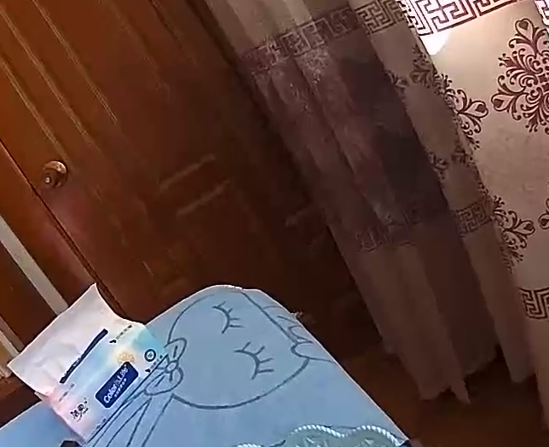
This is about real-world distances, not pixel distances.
[request] Next, the distance between the point at column 319, row 281 and the point at column 541, row 358. Use a full sentence.
[reply] The Euclidean distance from the point at column 319, row 281 to the point at column 541, row 358 measures 0.85 m.
[request] Is the point at column 319, row 281 in excess of 3 m from the lens? Return a boolean.
[reply] False
[request] What depth would a depth sensor at the camera report for the point at column 1, row 420? Use a full sentence.
[reply] Looking through the camera, the point at column 1, row 420 is about 1.36 m away.
[request] Tell me whether the point at column 43, row 346 is closer to the camera than the point at column 14, row 97. Return a boolean.
[reply] True
